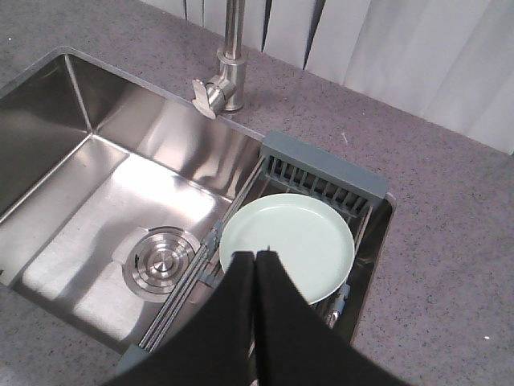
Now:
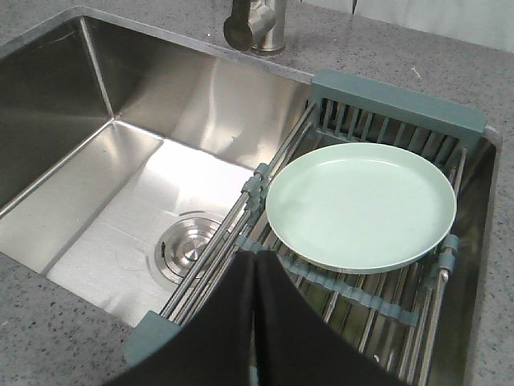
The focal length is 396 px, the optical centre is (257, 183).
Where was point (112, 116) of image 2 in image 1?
[90, 131]
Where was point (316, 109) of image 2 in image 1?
[265, 161]
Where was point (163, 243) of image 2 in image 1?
[136, 255]
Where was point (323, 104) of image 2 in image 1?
[271, 158]
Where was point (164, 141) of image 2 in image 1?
[137, 158]
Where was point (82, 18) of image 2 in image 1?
[66, 55]
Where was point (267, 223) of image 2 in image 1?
[218, 260]
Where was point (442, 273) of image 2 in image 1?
[334, 313]
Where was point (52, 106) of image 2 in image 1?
[38, 131]
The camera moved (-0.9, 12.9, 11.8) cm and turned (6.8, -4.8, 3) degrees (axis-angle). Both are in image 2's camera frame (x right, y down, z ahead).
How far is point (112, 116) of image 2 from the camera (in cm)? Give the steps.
Same point in image 1: (90, 131)
Lens distortion: small
Without the rotation = (90, 131) rotated by (-6.8, 4.8, -3) degrees = (128, 187)
Shift in y = 187 - 116 = 71 px
Pixels from centre = 187 - 183 = 4 px
Depth = (focal length · move down - pixels from centre · move ahead) / shift = (396 · 12.9 - 4 · 11.8) / 71 = (5108.4 - 47.2) / 71 = 5061.2 / 71 = 71.3 cm
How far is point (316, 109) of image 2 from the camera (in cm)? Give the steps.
Same point in image 1: (265, 161)
Lens distortion: small
Without the rotation = (265, 161) rotated by (-6.8, 4.8, -3) degrees = (298, 207)
Shift in y = 207 - 109 = 98 px
Pixels from centre = 207 - 183 = 24 px
Depth = (focal length · move down - pixels from centre · move ahead) / shift = (396 · 12.9 - 24 · 11.8) / 98 = (5108.4 - 283.2) / 98 = 4825.2 / 98 = 49.2 cm
